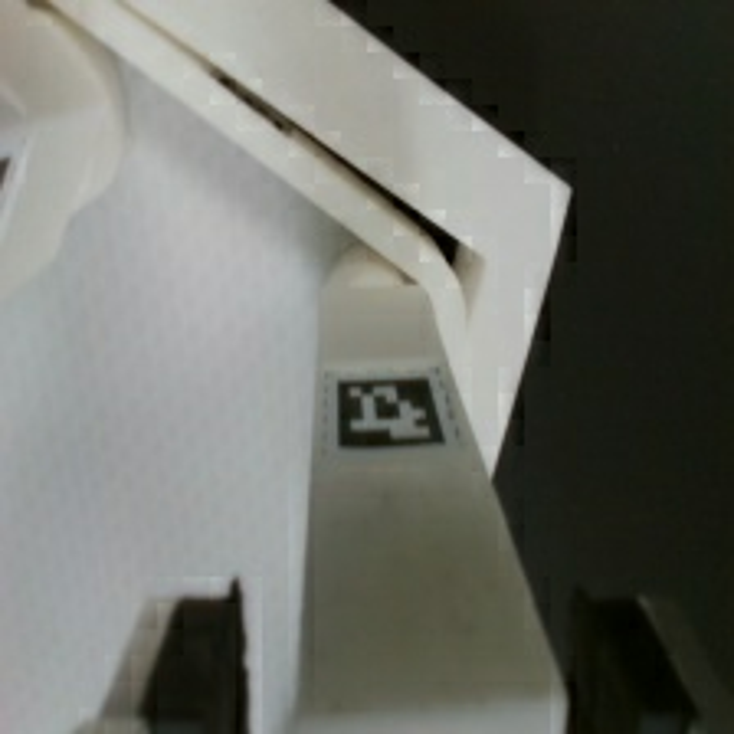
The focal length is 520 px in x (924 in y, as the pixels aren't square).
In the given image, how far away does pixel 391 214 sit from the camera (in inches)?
6.13

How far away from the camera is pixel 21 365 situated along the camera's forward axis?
178 mm

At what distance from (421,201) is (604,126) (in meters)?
0.07

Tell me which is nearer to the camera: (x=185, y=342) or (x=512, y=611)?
(x=512, y=611)

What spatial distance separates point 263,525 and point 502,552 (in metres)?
0.13

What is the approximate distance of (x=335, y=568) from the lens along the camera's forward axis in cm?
7.6

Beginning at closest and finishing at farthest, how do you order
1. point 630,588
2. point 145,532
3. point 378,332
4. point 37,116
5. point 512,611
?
point 512,611 < point 37,116 < point 378,332 < point 145,532 < point 630,588

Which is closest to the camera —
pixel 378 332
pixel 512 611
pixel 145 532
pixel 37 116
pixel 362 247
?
pixel 512 611

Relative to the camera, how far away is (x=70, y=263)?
17.3 centimetres

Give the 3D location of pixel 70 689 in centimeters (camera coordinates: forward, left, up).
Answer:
(20.1, 11.7, -7.2)

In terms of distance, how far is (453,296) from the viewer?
0.16 metres

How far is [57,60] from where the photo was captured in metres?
0.13

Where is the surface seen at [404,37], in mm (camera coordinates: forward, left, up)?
(171, -11, 60)

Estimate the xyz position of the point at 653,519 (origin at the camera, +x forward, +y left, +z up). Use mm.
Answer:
(214, -116, -37)

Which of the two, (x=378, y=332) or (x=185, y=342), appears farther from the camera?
(x=185, y=342)

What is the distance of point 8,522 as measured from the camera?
0.614 ft

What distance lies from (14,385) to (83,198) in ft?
0.19

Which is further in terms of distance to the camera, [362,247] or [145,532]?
[145,532]

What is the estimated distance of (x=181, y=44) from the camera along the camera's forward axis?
14.4cm

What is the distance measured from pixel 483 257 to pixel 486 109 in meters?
0.04

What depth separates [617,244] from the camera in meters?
0.19

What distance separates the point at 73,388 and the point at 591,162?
7.37 inches

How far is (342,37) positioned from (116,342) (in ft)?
0.33
